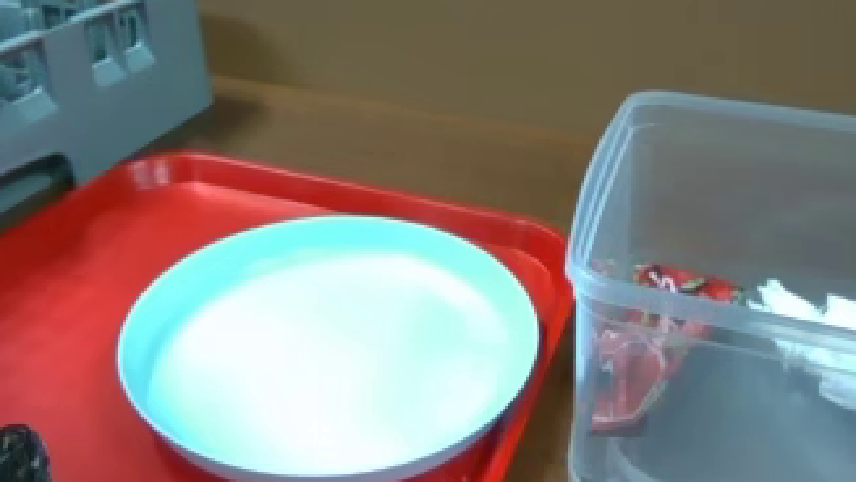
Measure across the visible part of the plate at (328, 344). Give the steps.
Physical size: about 18.1 cm
Edges: (119, 353), (535, 353)
Apparent size = 535 - 119 = 416 px
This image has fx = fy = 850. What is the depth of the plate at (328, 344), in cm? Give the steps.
Depth = focal length * physical size / apparent size = 850 * 18.1 / 416 = 37.0 cm
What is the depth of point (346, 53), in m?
0.675
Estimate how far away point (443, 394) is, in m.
0.367
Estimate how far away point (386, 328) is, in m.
0.406
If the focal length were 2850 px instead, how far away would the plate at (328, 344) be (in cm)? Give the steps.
Depth = focal length * physical size / apparent size = 2850 * 18.1 / 416 = 124.0 cm
